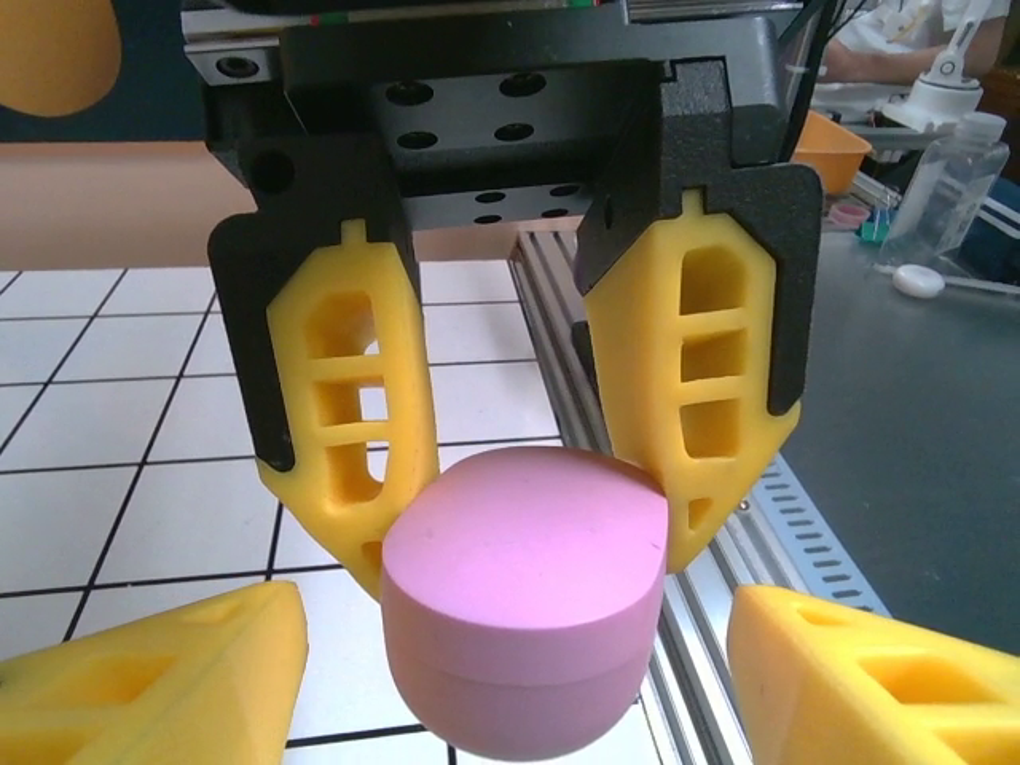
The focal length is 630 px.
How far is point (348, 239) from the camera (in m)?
0.088
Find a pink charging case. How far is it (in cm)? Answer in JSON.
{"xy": [526, 561], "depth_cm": 8.3}
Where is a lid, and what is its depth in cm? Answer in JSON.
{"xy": [979, 126], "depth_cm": 67.1}
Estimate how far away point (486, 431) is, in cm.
47.8
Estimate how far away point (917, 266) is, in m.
0.702
